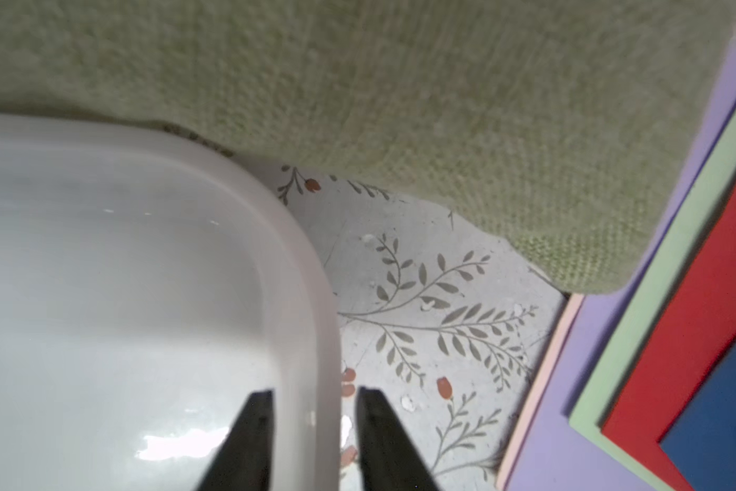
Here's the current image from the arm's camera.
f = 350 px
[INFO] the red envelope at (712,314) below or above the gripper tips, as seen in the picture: Above.
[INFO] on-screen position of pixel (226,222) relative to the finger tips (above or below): Above.
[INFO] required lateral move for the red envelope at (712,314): Right.
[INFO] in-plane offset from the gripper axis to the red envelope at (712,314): 17.8 cm right, 2.5 cm down.
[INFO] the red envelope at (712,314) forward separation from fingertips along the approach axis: 6.2 cm.
